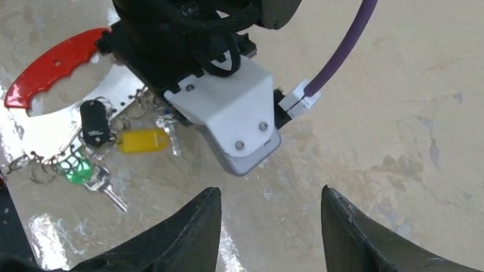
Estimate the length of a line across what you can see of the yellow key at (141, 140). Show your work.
True span ≈ 4.9 cm
Opposite edges: (117, 143), (169, 138)
Apparent span = √((169 - 117)² + (143 - 138)²) = 52 px
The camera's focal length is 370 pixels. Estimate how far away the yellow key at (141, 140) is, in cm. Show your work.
Depth = focal length · true span / apparent span = 370 · 4.9 / 52 = 34.9 cm
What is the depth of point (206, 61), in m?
0.249
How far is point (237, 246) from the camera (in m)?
0.371
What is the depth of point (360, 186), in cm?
42.9
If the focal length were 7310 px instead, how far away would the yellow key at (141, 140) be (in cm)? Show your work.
Depth = focal length · true span / apparent span = 7310 · 4.9 / 52 = 688.8 cm
